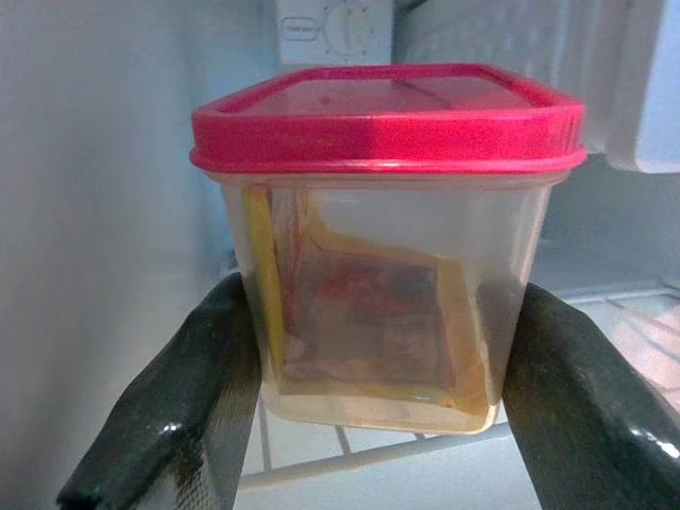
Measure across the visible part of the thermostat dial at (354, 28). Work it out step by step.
Real size ≈ 3.8 cm
Endpoints: (324, 28), (372, 28)
Size in pixels = 372 - 324 = 48 px
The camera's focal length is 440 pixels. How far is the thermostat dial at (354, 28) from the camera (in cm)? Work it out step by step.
Depth = focal length * real size / size in pixels = 440 * 3.8 / 48 = 34.8 cm
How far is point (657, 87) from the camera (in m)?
0.138
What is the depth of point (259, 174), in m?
0.063
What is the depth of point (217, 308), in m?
0.079
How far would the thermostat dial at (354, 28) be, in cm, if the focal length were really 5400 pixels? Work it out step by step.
Depth = focal length * real size / size in pixels = 5400 * 3.8 / 48 = 427.5 cm
